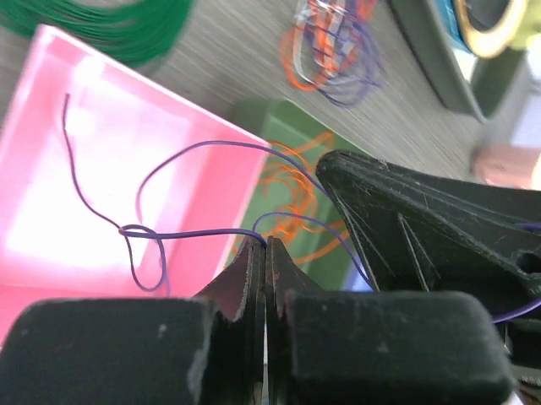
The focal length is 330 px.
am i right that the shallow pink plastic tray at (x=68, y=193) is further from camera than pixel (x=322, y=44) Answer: No
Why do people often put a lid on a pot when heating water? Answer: The lid keeps heat in, so the water boils sooner.
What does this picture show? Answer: A dark gripper with a thin purple strand at its tips is held over a pink tray and a green tray, with more coloured strands lying nearby.
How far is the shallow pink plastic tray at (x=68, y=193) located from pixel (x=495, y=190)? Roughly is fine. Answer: 256 mm
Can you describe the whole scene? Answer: A black gripper reaches in from the bottom and right of the view, with a purple strand looping around its tips and over a pink tray. Beside that is a green tray with orange strands in it, and a green coil and a tangle of orange and purple strands lie on a greyish surface. A dark container with colourful round items sits in the upper right corner, out of focus.
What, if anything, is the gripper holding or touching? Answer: A thin purple wire or cord
